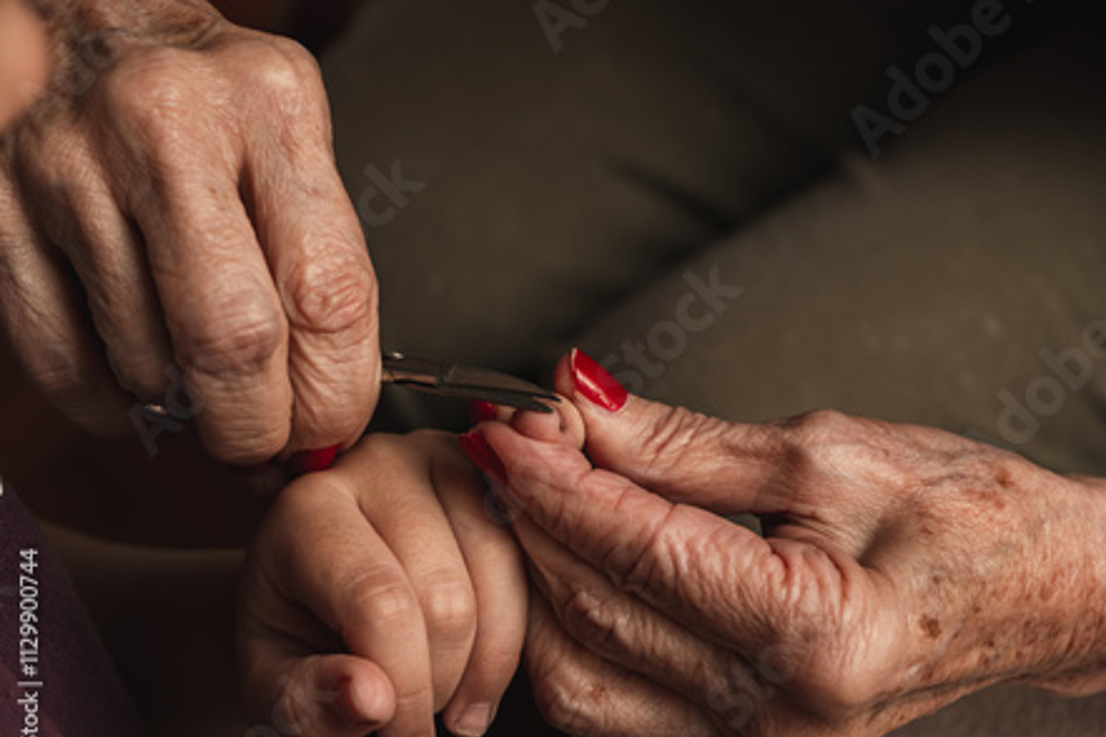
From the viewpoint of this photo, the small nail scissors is thirty-four centimetres away.
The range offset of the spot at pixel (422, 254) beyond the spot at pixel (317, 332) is twelve centimetres.
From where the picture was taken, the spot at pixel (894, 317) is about forty-three centimetres away.
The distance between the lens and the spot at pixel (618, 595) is thirty-five centimetres.
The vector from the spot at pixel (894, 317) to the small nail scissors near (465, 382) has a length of thirteen centimetres.
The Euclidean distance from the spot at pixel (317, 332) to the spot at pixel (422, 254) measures twelve centimetres.
